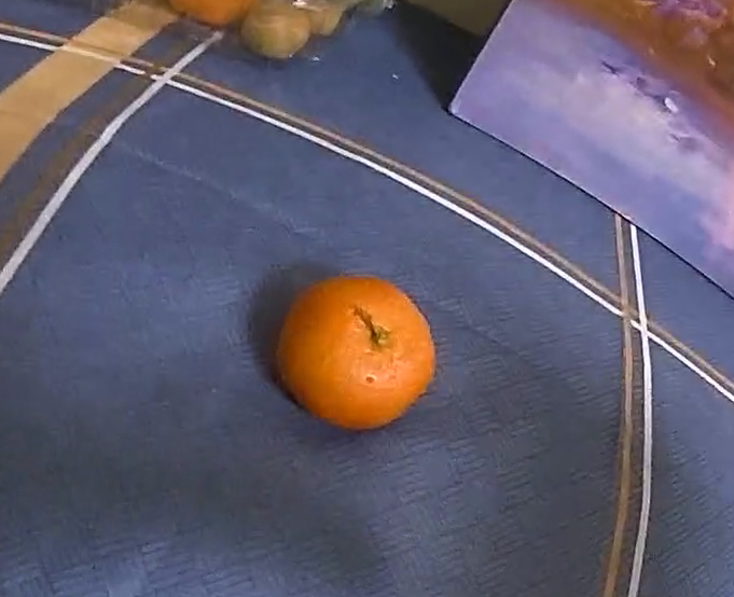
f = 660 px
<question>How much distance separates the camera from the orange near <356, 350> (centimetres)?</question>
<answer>15.4 centimetres</answer>
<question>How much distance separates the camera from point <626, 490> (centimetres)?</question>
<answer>19.7 centimetres</answer>
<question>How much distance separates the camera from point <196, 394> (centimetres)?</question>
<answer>15.9 centimetres</answer>
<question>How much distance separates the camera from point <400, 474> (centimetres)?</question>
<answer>16.8 centimetres</answer>
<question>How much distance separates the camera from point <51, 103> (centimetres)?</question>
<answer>20.3 centimetres</answer>
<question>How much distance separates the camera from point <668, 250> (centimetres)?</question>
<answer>30.0 centimetres</answer>
